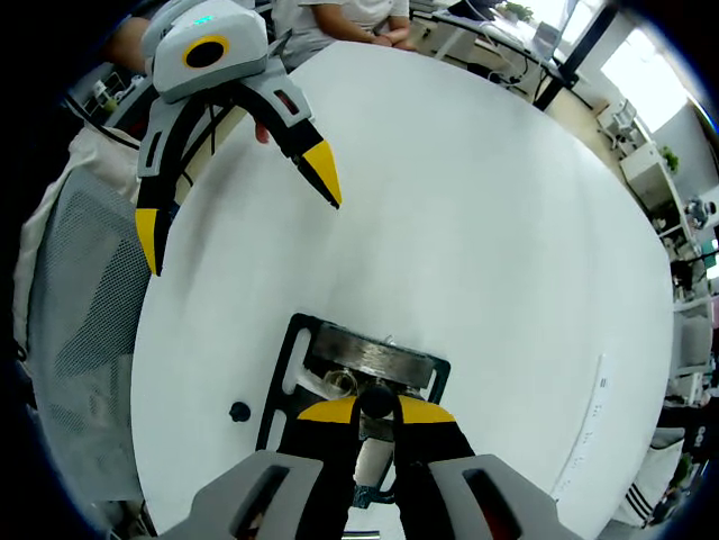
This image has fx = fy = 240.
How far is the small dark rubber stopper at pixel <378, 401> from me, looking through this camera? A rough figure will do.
The small dark rubber stopper at pixel <378, 401> sits about 12 cm away.
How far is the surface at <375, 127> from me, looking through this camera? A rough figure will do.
The surface at <375, 127> sits about 23 cm away.
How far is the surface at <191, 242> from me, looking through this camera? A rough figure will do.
The surface at <191, 242> sits about 19 cm away.
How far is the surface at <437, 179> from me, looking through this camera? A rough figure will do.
The surface at <437, 179> sits about 23 cm away.
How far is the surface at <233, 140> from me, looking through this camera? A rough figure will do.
The surface at <233, 140> sits about 22 cm away.
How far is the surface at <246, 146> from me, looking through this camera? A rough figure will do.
The surface at <246, 146> sits about 22 cm away.
